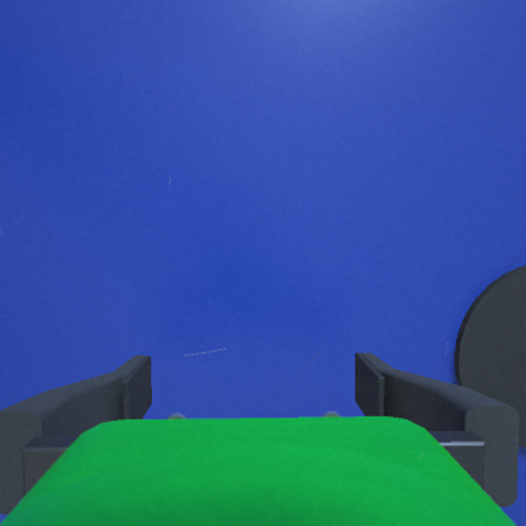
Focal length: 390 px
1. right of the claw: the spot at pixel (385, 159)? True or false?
true
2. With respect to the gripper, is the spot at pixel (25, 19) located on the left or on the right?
Going by the photo, left.
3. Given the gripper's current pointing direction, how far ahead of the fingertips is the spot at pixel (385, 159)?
About 3.9 cm along the axis.
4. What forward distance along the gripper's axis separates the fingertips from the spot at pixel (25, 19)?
Approximately 3.3 cm.
